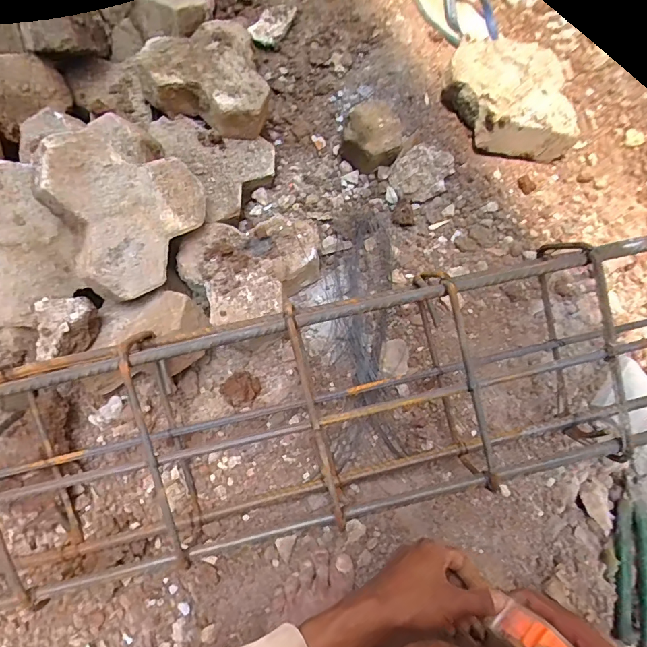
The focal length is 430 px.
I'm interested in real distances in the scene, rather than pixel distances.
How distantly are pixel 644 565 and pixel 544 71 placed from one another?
80.7cm

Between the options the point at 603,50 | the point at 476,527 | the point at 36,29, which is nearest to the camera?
the point at 476,527

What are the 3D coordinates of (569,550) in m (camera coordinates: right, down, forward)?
(0.327, 0.302, 0.579)

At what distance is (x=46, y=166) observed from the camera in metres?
0.46

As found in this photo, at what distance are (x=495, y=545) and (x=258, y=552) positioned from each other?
0.30 metres

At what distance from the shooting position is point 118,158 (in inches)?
20.22

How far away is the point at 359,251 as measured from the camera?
0.68 meters

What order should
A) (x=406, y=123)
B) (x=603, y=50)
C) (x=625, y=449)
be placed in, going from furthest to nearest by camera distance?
1. (x=603, y=50)
2. (x=406, y=123)
3. (x=625, y=449)

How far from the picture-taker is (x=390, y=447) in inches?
22.46

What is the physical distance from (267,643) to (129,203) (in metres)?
0.47

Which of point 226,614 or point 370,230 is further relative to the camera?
point 370,230

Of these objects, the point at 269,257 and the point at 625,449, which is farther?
the point at 269,257

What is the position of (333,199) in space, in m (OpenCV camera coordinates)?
(0.018, -0.214, 0.754)

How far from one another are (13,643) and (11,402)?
0.880ft

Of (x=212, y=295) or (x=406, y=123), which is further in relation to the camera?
(x=406, y=123)

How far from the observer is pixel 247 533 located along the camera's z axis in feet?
1.72

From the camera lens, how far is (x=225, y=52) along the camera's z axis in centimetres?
68.3

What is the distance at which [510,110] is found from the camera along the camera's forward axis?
0.73m

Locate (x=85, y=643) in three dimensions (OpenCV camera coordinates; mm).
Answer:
(-267, 359, 488)

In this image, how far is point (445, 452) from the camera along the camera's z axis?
0.54 metres

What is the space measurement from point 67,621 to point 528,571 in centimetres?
56.3

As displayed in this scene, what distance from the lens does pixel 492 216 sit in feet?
2.41

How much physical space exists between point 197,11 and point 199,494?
2.425 feet
